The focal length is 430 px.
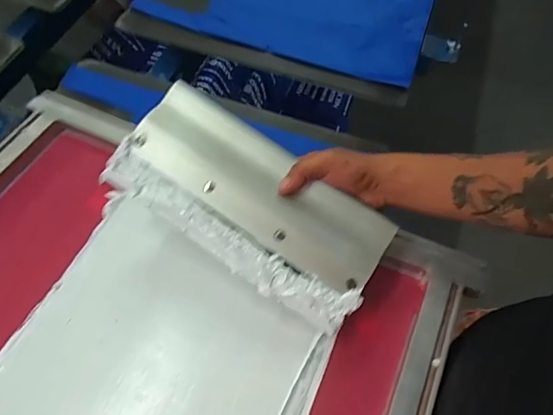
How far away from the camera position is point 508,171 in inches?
17.03

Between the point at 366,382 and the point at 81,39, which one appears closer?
the point at 366,382

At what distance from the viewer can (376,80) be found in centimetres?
99.3

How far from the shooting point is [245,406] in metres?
0.463

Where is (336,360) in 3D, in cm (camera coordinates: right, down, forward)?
(6.9, 17.6, 49.7)

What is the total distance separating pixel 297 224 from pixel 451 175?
0.169m

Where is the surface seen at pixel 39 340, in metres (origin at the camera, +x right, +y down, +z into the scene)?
(-0.266, 0.149, 0.486)

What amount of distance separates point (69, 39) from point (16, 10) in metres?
1.033

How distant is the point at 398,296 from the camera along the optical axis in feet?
1.732

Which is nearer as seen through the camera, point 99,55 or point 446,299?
point 446,299

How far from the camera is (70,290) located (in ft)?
1.696

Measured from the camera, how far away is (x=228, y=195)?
47.8 cm

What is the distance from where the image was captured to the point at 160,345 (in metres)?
0.497

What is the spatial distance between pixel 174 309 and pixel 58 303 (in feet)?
0.440

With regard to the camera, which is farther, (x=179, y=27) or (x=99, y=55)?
(x=99, y=55)

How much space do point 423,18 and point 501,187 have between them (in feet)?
2.043

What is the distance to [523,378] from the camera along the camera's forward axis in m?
0.326

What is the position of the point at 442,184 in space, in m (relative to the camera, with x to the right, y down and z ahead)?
(0.174, -0.024, 0.456)

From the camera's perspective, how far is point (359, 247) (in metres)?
0.472

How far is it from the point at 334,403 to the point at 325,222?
0.657 feet

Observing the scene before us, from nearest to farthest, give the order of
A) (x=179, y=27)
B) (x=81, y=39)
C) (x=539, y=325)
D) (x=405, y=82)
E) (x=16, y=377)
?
(x=539, y=325) < (x=16, y=377) < (x=179, y=27) < (x=405, y=82) < (x=81, y=39)

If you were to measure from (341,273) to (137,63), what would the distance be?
3.698 feet

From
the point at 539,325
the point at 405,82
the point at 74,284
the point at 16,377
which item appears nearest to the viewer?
the point at 539,325
